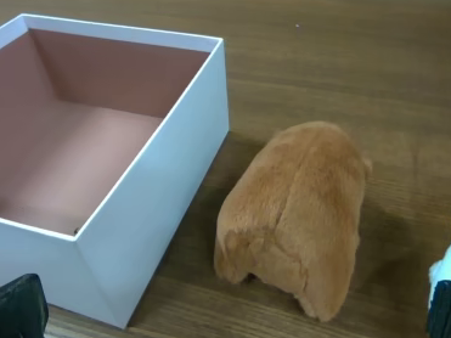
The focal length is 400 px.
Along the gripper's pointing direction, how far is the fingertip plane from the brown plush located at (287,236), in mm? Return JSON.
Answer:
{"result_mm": 89}
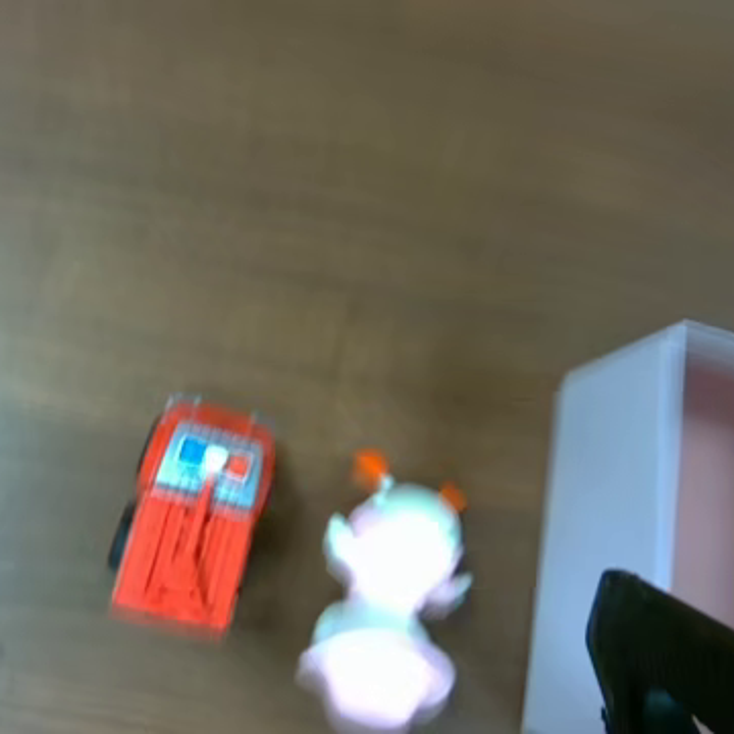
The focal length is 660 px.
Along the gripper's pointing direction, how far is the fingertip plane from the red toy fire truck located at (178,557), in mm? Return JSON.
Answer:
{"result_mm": 126}
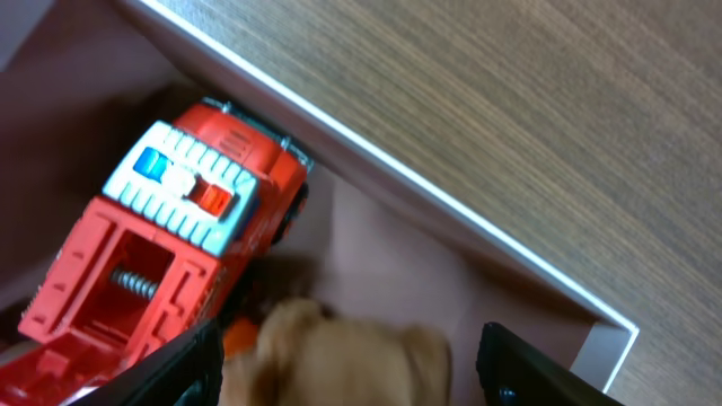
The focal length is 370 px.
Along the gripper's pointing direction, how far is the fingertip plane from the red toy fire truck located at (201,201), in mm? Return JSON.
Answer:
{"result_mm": 28}
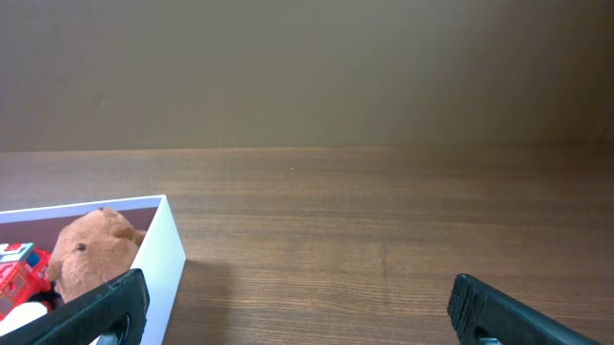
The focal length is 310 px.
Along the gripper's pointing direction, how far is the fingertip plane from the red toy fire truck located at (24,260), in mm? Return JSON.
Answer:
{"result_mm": 154}
